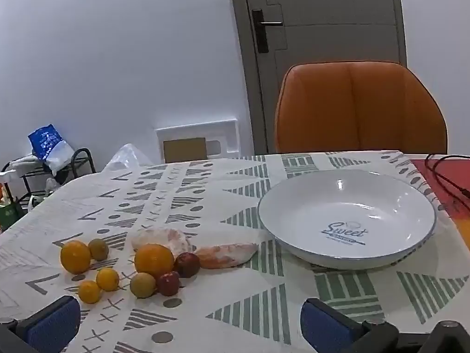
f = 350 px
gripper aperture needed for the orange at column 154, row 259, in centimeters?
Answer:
4.2
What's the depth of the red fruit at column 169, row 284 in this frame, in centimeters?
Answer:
33.1
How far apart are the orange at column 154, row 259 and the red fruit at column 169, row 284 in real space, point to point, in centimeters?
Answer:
3.2
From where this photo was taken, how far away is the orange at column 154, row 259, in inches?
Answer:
13.7
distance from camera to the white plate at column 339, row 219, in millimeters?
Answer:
392
